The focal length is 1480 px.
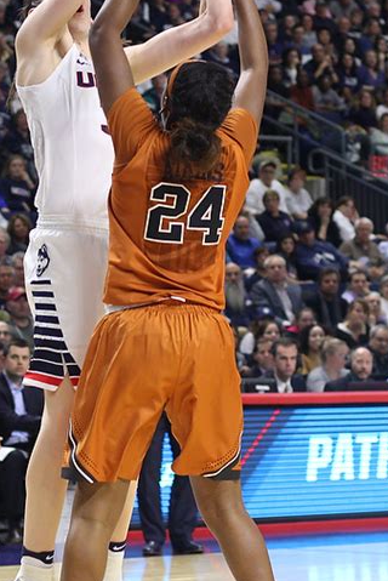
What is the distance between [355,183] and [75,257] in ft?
43.0

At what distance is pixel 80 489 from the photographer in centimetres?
454

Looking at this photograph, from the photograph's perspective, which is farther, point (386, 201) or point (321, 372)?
point (386, 201)

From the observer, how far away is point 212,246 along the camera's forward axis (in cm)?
463

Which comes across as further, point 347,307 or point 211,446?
point 347,307

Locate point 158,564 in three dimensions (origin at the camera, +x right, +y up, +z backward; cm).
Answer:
(-21, -165, -895)

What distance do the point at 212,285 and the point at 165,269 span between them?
0.18 meters

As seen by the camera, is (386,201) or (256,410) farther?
(386,201)

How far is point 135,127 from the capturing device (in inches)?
179

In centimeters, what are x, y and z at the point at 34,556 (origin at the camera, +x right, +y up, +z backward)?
(-55, -92, -519)

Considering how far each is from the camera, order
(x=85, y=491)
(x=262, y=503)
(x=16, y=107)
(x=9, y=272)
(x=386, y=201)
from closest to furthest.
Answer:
1. (x=85, y=491)
2. (x=262, y=503)
3. (x=9, y=272)
4. (x=16, y=107)
5. (x=386, y=201)

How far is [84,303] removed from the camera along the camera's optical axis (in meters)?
5.12

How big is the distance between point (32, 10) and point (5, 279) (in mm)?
7444

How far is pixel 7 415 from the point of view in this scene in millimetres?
10416

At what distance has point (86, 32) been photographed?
17.6 feet

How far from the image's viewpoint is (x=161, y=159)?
178 inches

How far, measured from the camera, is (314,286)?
14.7 m

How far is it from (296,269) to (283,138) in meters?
2.58

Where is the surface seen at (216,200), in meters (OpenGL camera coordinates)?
(0.07, 0.28, -4.60)

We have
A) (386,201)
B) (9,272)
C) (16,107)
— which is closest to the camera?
(9,272)

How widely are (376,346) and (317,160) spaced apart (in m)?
5.55

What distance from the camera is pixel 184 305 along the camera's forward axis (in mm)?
4585

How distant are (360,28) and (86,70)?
15975mm
